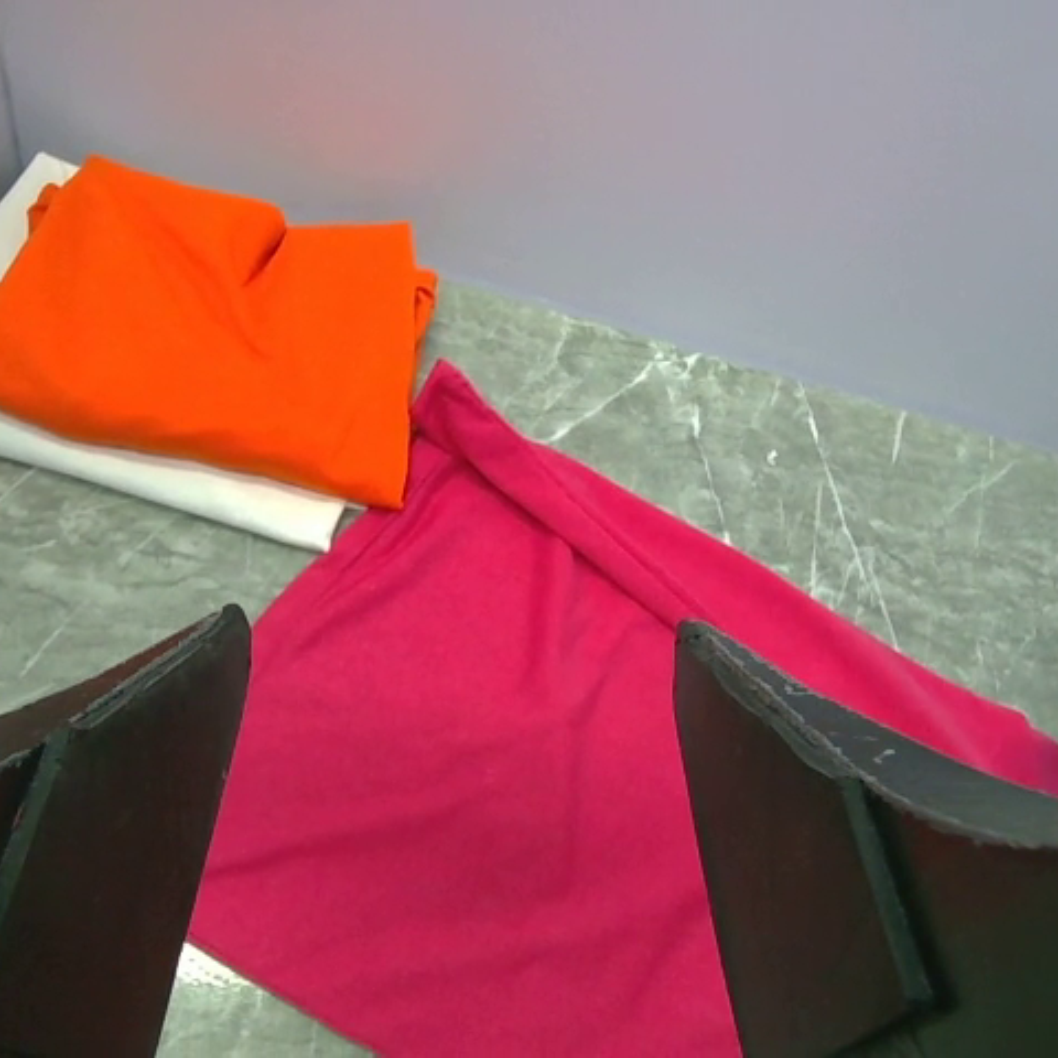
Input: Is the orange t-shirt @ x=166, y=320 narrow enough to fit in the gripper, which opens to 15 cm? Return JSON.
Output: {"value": false}
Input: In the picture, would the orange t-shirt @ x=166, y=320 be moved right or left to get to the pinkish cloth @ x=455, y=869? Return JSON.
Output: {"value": "right"}
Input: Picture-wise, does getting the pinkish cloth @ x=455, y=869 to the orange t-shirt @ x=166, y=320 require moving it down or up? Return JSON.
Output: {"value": "up"}
